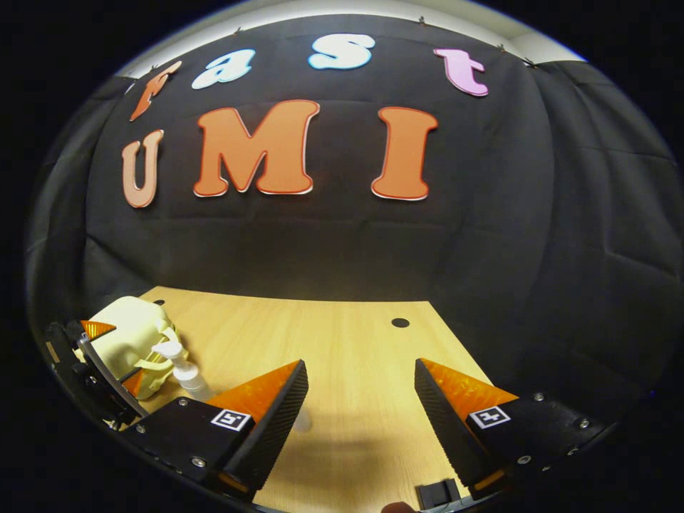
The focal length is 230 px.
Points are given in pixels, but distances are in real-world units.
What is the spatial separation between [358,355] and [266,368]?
206 mm

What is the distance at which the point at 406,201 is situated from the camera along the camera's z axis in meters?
0.579

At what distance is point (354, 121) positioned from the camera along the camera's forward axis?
1.588 feet

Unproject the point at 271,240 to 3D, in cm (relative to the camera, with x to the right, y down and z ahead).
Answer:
(-19.8, -5.2, 62.1)

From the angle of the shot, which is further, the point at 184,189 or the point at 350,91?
the point at 184,189

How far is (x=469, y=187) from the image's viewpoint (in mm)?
562

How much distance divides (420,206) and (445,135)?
25.1 centimetres

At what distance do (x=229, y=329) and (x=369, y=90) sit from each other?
0.809 m

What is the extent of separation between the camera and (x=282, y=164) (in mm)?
522

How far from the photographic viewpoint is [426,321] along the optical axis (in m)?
0.595

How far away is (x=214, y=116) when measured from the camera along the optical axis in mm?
443

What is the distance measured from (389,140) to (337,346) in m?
0.594

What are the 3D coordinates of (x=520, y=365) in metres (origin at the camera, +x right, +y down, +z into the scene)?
(0.592, 0.412, 0.501)

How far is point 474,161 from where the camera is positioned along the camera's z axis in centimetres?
52.8

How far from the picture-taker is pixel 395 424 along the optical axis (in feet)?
0.890

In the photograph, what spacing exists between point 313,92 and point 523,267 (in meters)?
0.806

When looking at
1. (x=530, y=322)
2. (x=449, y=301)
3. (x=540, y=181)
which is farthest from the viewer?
(x=449, y=301)

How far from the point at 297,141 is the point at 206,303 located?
62.1cm

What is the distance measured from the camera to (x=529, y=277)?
0.502 meters

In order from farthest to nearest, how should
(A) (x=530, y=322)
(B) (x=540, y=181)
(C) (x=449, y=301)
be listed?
(C) (x=449, y=301) → (A) (x=530, y=322) → (B) (x=540, y=181)

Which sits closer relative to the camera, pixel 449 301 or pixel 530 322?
pixel 530 322

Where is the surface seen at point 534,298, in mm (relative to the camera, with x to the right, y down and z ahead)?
(571, 140, 488)

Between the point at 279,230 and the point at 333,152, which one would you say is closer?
the point at 333,152
